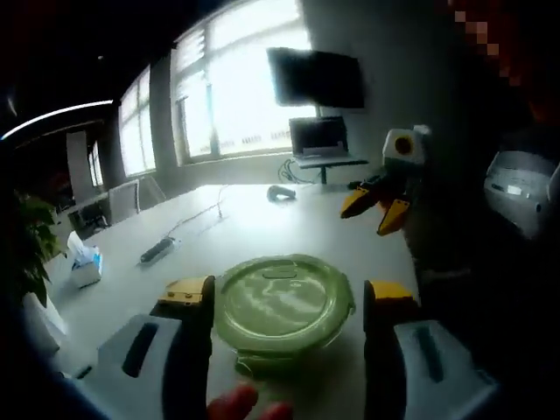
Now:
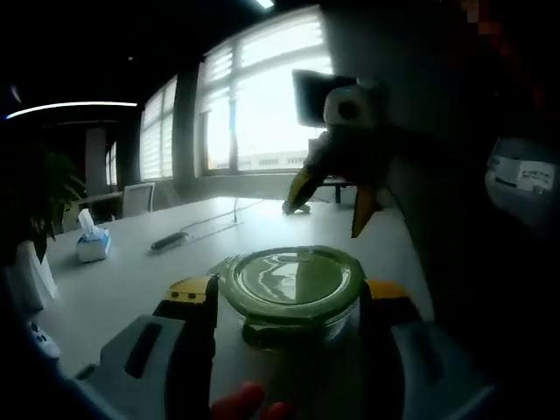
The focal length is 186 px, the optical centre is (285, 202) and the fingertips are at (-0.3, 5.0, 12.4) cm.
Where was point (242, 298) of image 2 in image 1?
[232, 331]
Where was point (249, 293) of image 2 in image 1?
[239, 326]
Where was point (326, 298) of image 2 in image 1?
[313, 325]
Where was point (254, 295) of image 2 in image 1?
[243, 327]
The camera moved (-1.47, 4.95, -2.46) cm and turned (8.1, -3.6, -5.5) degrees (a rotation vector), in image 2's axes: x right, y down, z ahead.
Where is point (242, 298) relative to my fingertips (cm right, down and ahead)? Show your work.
In image 1: (232, 331)
Lens distortion: too large to triangulate
Depth ≈ 15.2 cm
Right of the camera ≈ -3.9 cm
Down from the camera ≈ 8.9 cm
From the fingertips = (right, down, depth) - fingertips = (-3.9, 8.9, 15.2) - (-0.3, 5.0, 12.4) = (-3.6, 3.9, 2.8) cm
Would closing now pinch that exact spot? no
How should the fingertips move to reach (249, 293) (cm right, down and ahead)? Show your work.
In image 1: (239, 326)
Lens distortion: too large to triangulate
Depth ≈ 16.1 cm
Right of the camera ≈ -3.4 cm
Down from the camera ≈ 8.7 cm
From the fingertips = (right, down, depth) - fingertips = (-3.4, 8.7, 16.1) - (-0.3, 5.0, 12.4) = (-3.1, 3.7, 3.7) cm
Would closing now pinch that exact spot? no
